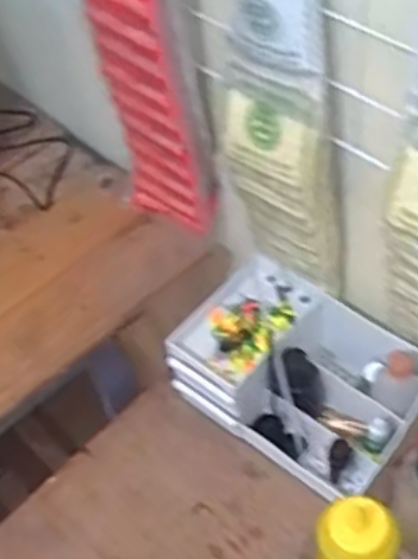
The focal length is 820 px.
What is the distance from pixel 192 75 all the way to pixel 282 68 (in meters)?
0.134

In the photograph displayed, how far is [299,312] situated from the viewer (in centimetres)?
82.2

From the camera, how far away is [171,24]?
2.229ft

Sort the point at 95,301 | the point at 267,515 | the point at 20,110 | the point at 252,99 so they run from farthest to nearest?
the point at 20,110, the point at 95,301, the point at 267,515, the point at 252,99

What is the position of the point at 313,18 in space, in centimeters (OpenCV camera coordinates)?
(7.4, -18.2, 58.6)

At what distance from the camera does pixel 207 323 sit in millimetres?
812

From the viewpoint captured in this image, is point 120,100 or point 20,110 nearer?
point 120,100

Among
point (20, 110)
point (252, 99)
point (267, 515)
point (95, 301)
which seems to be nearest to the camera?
point (252, 99)

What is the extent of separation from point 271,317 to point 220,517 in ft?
0.659

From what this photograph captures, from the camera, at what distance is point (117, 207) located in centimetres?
93.4

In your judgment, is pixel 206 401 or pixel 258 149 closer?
pixel 258 149

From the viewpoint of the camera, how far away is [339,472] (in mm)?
765

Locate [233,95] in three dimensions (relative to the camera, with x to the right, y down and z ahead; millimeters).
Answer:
(20, -145, 660)

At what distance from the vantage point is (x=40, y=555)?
77.6 centimetres

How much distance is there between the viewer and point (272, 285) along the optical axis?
83.5 cm

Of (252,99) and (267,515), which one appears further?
(267,515)

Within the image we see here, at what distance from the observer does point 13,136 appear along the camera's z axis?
1.006 metres

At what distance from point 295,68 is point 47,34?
0.528 m

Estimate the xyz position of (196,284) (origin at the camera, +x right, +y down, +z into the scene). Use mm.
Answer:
(-13, 6, 884)

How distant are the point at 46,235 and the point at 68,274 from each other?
0.185 ft

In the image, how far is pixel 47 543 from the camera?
0.783 m

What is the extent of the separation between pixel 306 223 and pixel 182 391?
0.232m

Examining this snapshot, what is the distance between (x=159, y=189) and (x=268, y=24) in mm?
333
